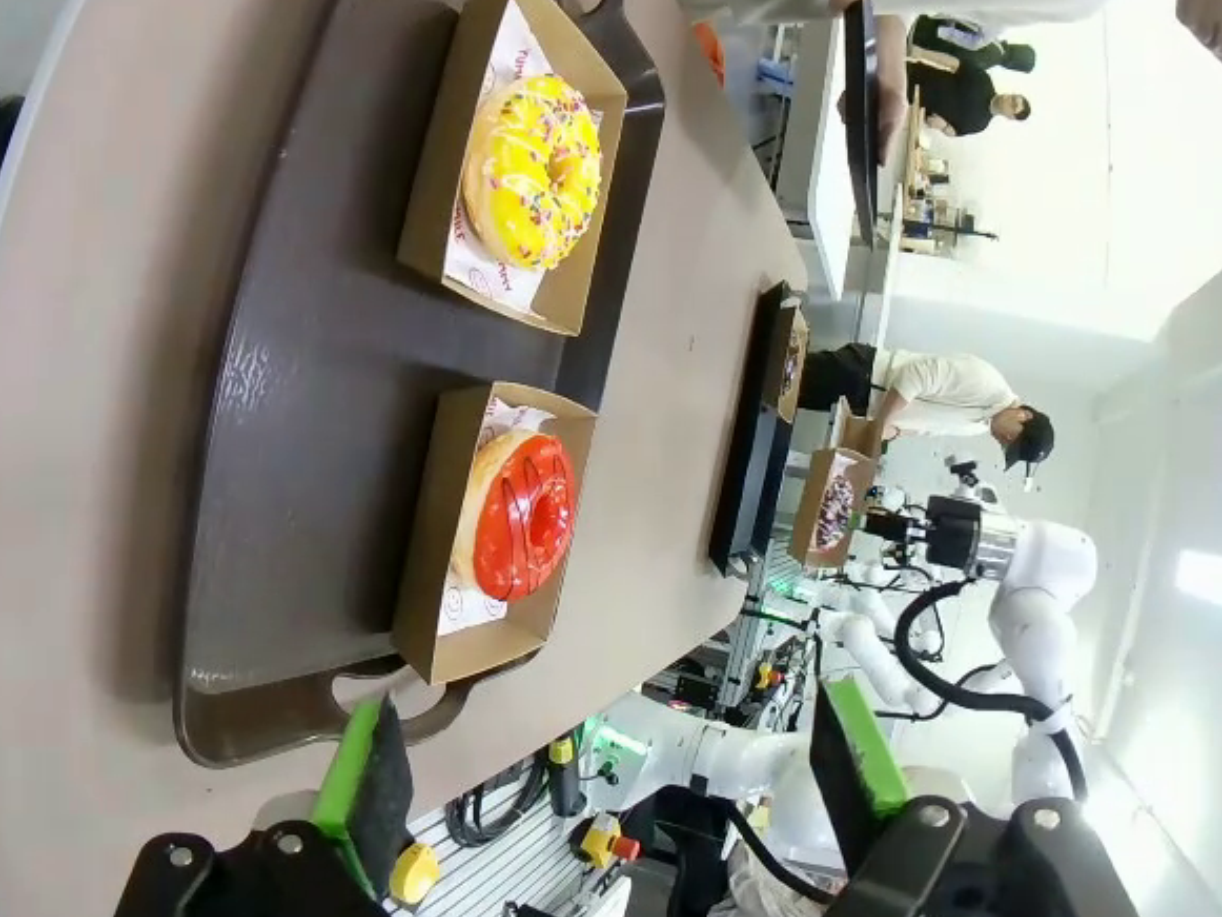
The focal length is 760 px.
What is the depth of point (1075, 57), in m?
3.398
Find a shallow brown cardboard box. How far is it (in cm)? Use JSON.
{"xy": [564, 287], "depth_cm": 40.4}
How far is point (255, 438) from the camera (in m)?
0.262
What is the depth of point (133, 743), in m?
0.222
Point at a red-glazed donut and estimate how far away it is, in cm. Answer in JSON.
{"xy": [518, 516], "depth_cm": 39.4}
